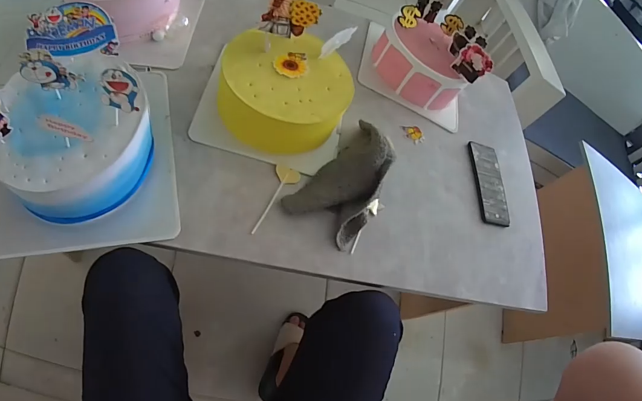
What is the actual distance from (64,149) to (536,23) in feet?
4.878

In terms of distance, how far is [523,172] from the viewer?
704mm

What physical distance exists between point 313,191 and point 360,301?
0.161 meters

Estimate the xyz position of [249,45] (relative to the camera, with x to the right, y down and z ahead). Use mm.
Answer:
(-88, -214, 472)

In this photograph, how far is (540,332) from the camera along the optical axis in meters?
1.222

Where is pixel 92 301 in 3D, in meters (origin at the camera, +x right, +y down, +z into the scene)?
(-0.263, 0.115, 0.361)

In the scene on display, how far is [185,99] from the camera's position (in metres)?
0.499

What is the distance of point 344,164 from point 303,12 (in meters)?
0.217

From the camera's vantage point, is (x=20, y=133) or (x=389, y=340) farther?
(x=389, y=340)

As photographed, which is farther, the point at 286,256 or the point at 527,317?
the point at 527,317

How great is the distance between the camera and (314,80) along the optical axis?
1.586 feet

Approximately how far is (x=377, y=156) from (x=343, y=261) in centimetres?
14.8

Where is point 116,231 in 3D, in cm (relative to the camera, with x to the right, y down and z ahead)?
(-24.2, 3.4, 39.6)

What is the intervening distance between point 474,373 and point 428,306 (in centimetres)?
31.3

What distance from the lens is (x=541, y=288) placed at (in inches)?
24.24

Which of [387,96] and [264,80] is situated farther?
[387,96]

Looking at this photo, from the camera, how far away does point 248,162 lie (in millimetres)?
493

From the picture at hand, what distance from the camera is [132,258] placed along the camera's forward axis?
1.315 feet

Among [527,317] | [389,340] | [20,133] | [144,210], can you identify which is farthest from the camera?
[527,317]

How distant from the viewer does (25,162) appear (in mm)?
293

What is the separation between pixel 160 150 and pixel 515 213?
2.033 feet

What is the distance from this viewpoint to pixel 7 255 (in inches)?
13.04

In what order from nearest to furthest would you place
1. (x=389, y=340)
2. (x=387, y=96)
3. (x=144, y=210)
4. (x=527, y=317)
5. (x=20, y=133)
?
1. (x=20, y=133)
2. (x=144, y=210)
3. (x=389, y=340)
4. (x=387, y=96)
5. (x=527, y=317)
